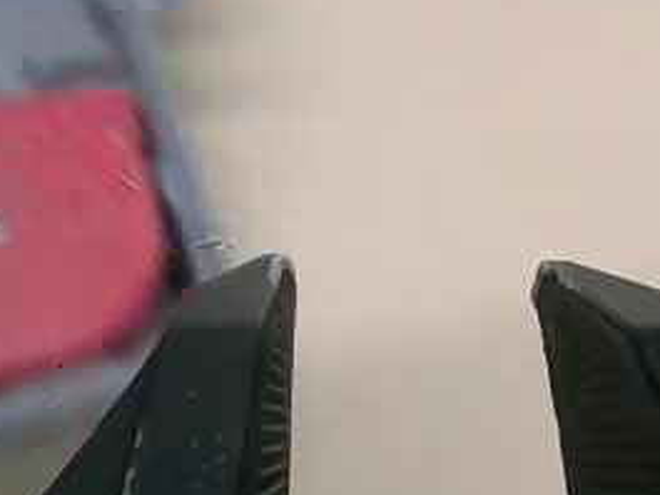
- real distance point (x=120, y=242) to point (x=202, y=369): 10.6 cm
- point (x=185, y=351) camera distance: 7.4 cm
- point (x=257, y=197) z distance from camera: 21.3 cm
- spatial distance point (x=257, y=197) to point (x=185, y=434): 14.8 cm
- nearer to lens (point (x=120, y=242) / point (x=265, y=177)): point (x=120, y=242)
